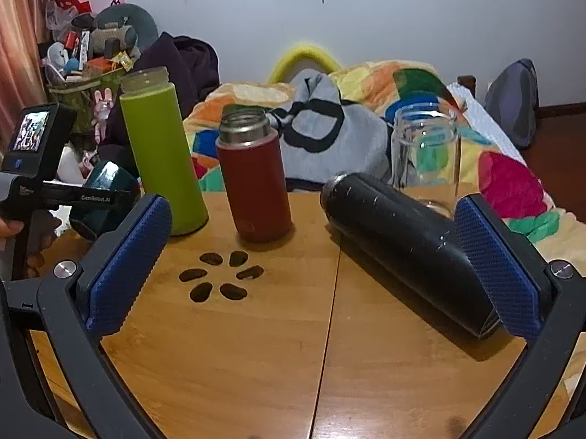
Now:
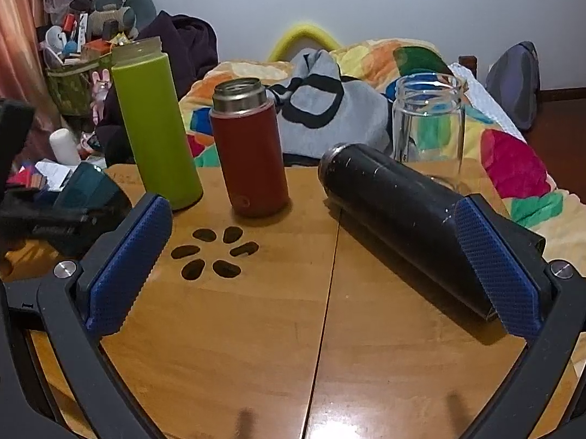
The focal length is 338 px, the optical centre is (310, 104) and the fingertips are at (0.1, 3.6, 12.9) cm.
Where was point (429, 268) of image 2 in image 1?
[426, 291]
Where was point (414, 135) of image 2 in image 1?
[413, 159]
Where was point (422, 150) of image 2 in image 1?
[421, 173]
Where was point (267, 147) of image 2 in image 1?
[272, 176]
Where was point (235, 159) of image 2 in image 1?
[241, 187]
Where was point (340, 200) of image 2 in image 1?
[342, 226]
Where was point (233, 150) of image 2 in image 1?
[238, 178]
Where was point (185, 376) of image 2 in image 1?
[196, 392]
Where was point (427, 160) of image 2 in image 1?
[425, 184]
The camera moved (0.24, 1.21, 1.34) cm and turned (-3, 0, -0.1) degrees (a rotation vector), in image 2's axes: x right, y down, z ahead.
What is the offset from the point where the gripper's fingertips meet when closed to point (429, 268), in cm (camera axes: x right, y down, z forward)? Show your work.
Same point in image 1: (426, 291)
Lens distortion: too large to triangulate
Depth ≈ 19.5 cm
Right of the camera ≈ 7.9 cm
Down from the camera ≈ 10.9 cm
From the fingertips = (right, down, depth) - fingertips = (7.9, 10.9, 19.5) - (0.1, 3.6, 12.9) = (7.8, 7.3, 6.6) cm
Between the fingers? no
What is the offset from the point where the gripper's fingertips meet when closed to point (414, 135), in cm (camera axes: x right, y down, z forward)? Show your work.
Same point in image 1: (413, 159)
Lens distortion: too large to triangulate
Depth ≈ 28.4 cm
Right of the camera ≈ 9.1 cm
Down from the camera ≈ 2.8 cm
From the fingertips = (right, down, depth) - fingertips = (9.1, 2.8, 28.4) - (0.1, 3.6, 12.9) = (9.0, -0.8, 15.5) cm
Between the fingers? no
